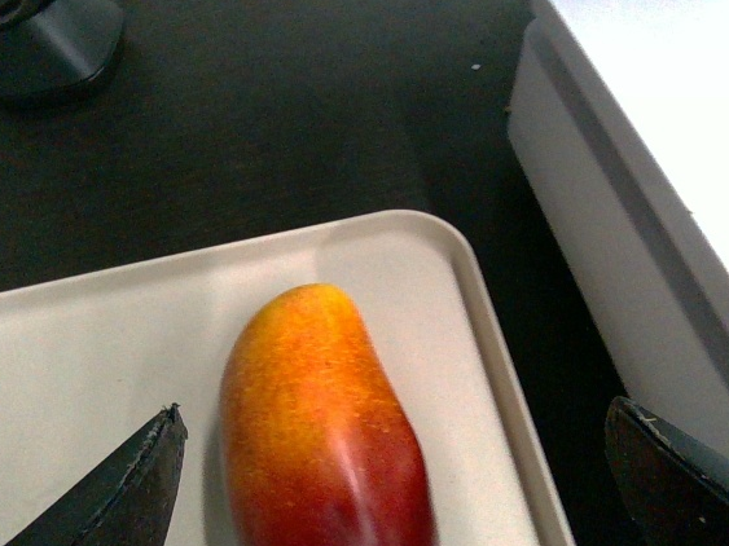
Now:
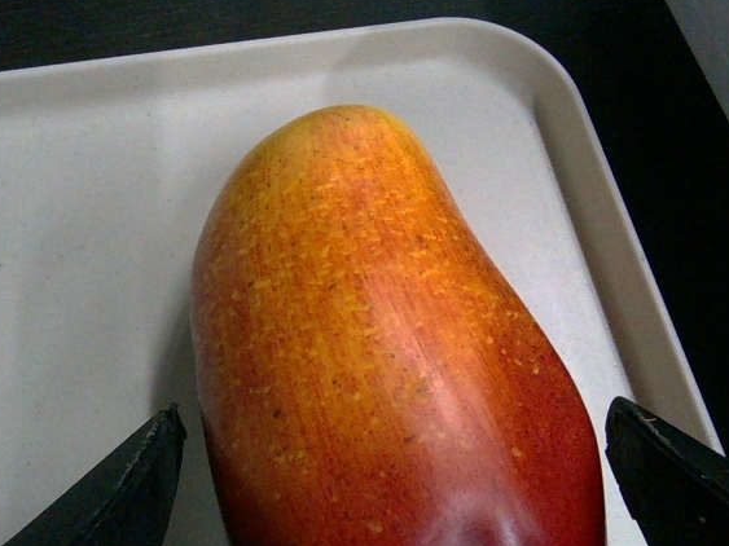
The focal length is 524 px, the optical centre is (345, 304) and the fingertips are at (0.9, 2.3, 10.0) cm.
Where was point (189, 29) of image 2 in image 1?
[234, 223]
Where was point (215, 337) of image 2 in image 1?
[226, 416]
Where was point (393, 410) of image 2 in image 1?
[300, 448]
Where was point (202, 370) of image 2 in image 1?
[221, 434]
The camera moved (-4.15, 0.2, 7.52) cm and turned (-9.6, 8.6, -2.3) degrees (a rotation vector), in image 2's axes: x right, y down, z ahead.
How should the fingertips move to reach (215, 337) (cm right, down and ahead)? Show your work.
In image 1: (226, 416)
Lens distortion: small
Corrected for the turn = (226, 416) rotated by (9.6, -8.6, 2.3) degrees = (140, 323)
Disparity in x = 140 − 215 = -75 px
Pixels from centre = 140 − 345 = -205 px
Depth = (focal length × move right − pixels from centre × move ahead) ÷ disparity = (524 × (-4.15) − (-205) × 7.52) ÷ (-75) = (-2174.6 − (-1541.6)) ÷ (-75) = -633 ÷ (-75) = 8.4 cm
Right of the camera = (x − centre x) × depth ÷ focal length = (215 − 345) × 8.4 ÷ 524 = -2.1 cm
Down from the camera = (y − centre y) × depth ÷ focal length = (337 − 304) × 8.4 ÷ 524 = 0.5 cm
From the fingertips = (right, down, depth) − fingertips = (-2.1, 0.5, 8.4) − (0.9, 2.3, 10.0) = (-3.0, -1.8, -1.6) cm
Between the fingers? no
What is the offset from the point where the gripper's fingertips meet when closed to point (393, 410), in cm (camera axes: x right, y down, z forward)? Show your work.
In image 1: (300, 448)
Lens distortion: small
Corrected for the turn = (300, 448) rotated by (9.6, -8.6, 2.3) degrees = (218, 356)
Disparity in x = 218 − 393 = -175 px
Pixels from centre = 218 − 345 = -127 px
Depth = (focal length × move right − pixels from centre × move ahead) ÷ disparity = (524 × (-4.15) − (-127) × 7.52) ÷ (-175) = (-2174.6 − (-955.04)) ÷ (-175) = -1219.56 ÷ (-175) = 7.0 cm
Right of the camera = (x − centre x) × depth ÷ focal length = (393 − 345) × 7.0 ÷ 524 = 0.6 cm
Down from the camera = (y − centre y) × depth ÷ focal length = (410 − 304) × 7.0 ÷ 524 = 1.4 cm
From the fingertips = (right, down, depth) − fingertips = (0.6, 1.4, 7.0) − (0.9, 2.3, 10.0) = (-0.3, -0.9, -3.0) cm
Between the fingers? no
